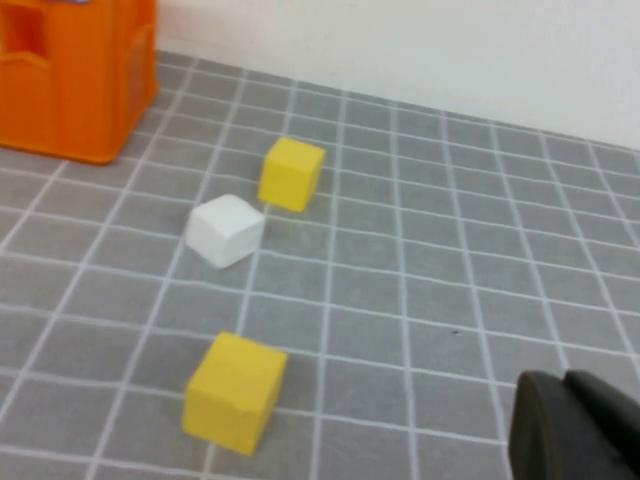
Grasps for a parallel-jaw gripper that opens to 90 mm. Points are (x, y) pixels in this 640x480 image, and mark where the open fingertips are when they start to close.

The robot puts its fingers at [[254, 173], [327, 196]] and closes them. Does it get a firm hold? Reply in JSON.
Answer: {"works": true}

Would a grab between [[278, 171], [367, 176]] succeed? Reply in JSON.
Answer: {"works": false, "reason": "finger_hits_object"}

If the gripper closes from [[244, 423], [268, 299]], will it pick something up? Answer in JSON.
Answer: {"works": false, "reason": "finger_hits_object"}

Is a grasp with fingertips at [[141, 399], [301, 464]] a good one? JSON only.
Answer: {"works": true}

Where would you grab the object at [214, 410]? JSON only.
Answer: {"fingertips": [[179, 384], [289, 425]]}

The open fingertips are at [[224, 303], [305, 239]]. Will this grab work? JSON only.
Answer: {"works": false, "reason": "misses"}

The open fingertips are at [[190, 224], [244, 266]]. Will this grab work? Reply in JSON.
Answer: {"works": true}

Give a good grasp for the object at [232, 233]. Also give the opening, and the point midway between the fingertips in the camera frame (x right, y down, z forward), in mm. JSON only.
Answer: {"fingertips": [[177, 256], [268, 226]], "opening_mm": 68, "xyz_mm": [-59, -8, 387]}

